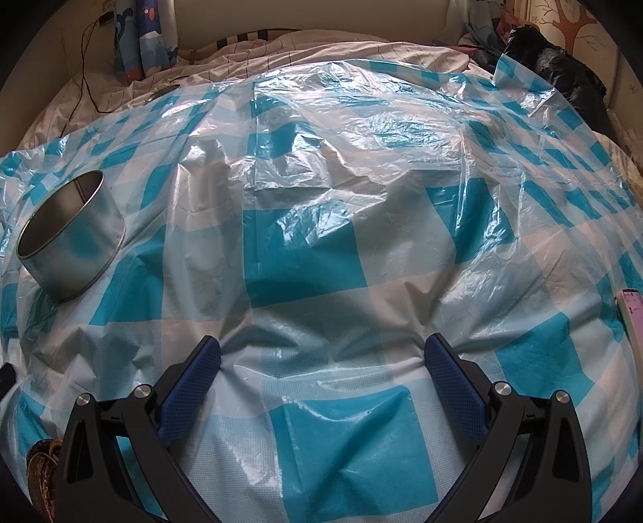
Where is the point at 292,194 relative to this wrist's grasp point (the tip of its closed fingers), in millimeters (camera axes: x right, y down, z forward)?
(-18, -79, 6)

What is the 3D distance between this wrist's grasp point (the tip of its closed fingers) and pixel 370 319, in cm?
3.6

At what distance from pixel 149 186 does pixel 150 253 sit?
0.352ft

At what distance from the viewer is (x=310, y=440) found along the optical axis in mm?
70

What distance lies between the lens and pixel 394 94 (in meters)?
0.297

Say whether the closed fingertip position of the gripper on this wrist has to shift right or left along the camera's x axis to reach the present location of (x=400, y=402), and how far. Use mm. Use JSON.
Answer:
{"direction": "right", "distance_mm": 28}

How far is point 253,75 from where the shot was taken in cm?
43.9

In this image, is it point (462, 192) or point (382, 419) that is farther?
point (462, 192)

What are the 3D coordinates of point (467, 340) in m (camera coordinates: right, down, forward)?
(0.065, 0.032, 0.095)

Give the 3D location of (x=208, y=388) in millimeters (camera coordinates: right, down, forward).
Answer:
(-46, 48, 85)

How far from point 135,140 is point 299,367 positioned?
0.373m

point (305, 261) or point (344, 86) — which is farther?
point (344, 86)

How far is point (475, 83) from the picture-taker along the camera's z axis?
0.395m

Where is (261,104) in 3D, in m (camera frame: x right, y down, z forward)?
(-0.073, -0.197, 0.240)

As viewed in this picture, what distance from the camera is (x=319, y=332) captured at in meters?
0.103

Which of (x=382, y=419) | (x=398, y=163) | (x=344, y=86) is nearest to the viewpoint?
(x=382, y=419)

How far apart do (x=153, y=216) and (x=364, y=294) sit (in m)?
0.143

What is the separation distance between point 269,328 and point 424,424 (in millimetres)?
75

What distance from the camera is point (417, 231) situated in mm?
128

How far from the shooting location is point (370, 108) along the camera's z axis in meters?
0.233

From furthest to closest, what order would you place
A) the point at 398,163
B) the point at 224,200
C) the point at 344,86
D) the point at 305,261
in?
the point at 344,86
the point at 398,163
the point at 224,200
the point at 305,261

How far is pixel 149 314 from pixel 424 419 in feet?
0.430

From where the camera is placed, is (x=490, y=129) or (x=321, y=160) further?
(x=490, y=129)

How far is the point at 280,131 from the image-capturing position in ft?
0.613

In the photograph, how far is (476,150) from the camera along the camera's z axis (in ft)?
0.575

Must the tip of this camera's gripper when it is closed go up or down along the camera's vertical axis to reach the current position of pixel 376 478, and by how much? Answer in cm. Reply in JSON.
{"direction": "down", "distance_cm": 3.2}

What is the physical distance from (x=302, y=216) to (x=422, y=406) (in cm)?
10.4
